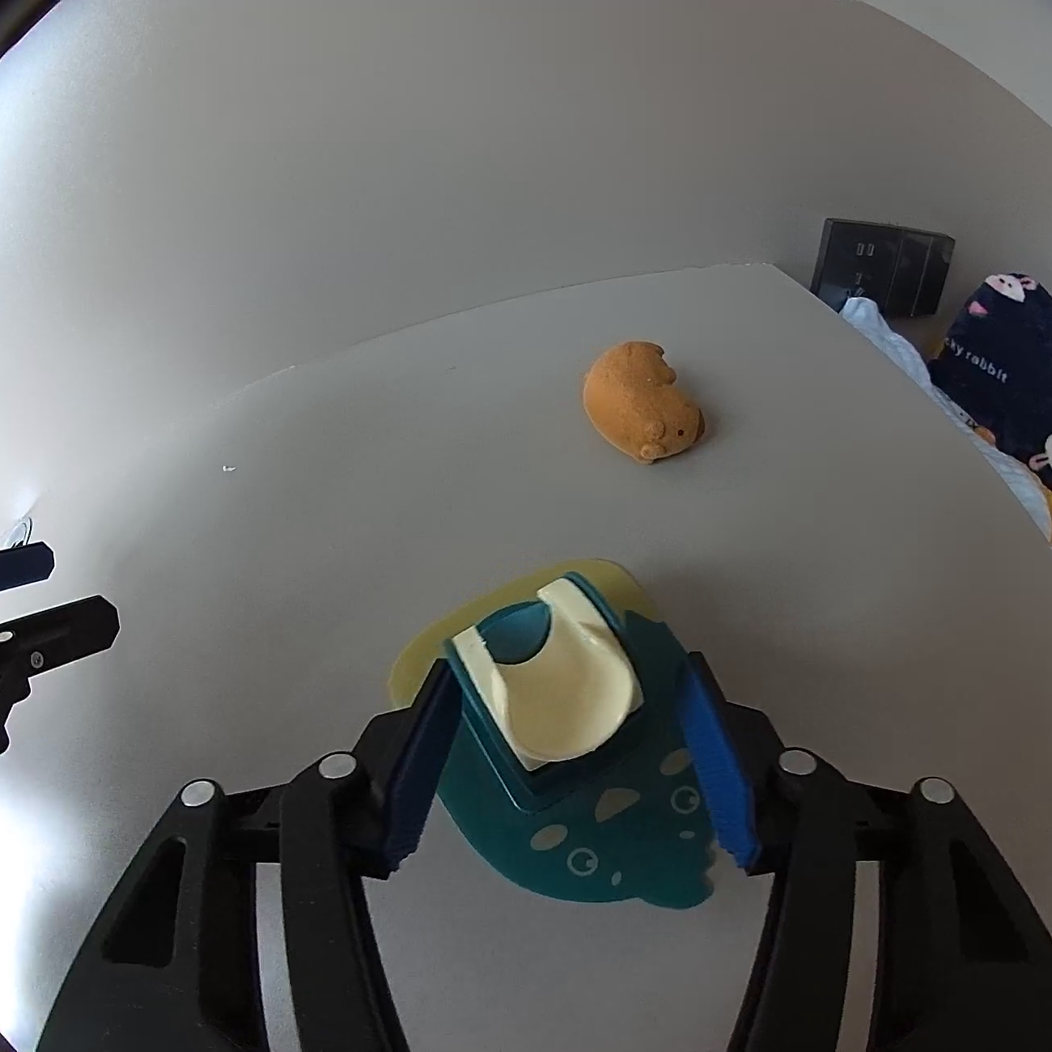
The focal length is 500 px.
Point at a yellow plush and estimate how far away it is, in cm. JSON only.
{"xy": [633, 403], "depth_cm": 16.2}
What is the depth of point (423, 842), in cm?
11.0
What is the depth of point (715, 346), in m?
0.220
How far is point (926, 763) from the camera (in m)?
0.109
